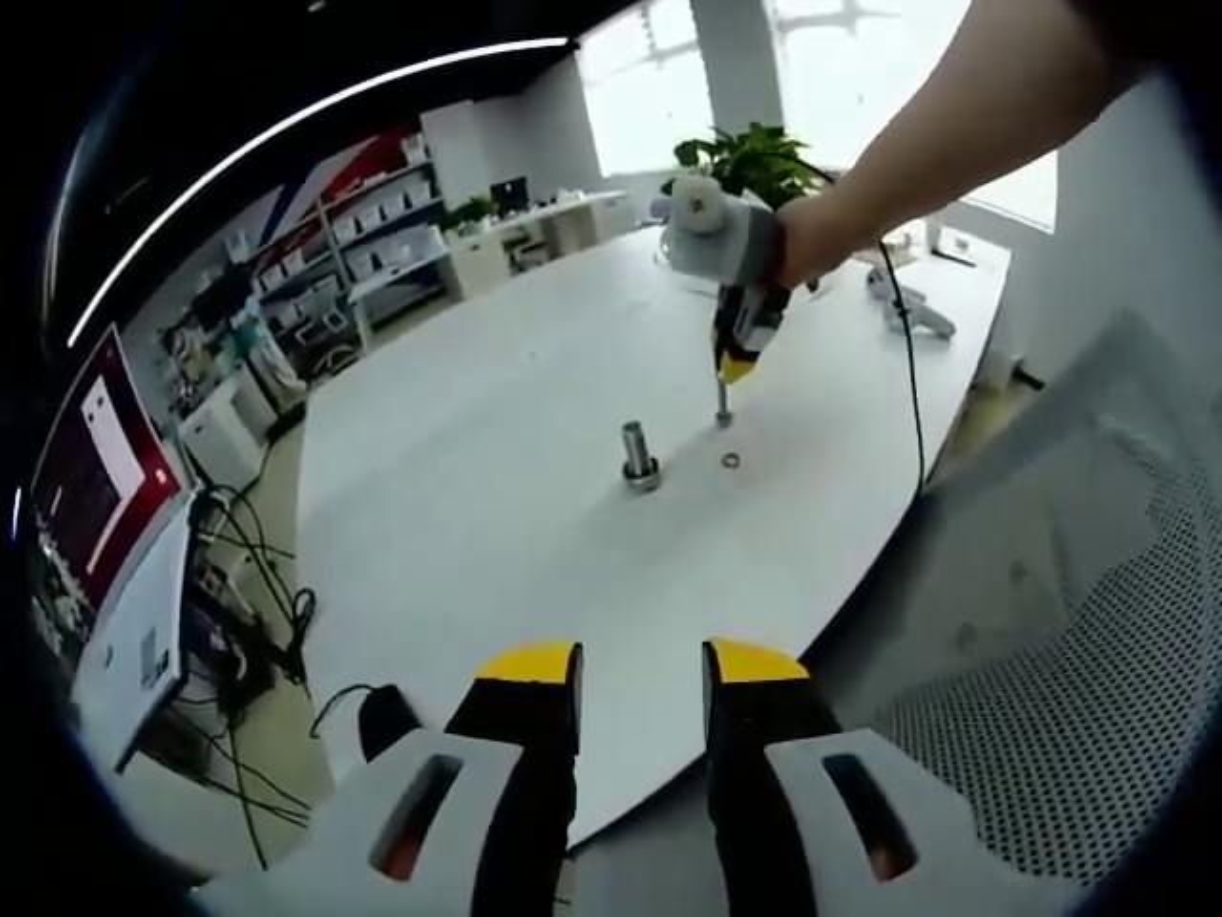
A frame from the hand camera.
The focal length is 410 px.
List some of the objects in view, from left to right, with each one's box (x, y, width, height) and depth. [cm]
- white desk: [298, 231, 712, 611]; 45.4 cm
- green potted plant: [439, 195, 59, 38]; 276.4 cm
- white cabinet: [441, 233, 69, 67]; 265.5 cm
- computer monitor: [491, 176, 38, 38]; 314.5 cm
- white cabinet: [592, 197, 44, 48]; 306.7 cm
- metal bolt: [622, 420, 39, 73]; 37.6 cm
- green potted plant: [674, 122, 149, 88]; 75.0 cm

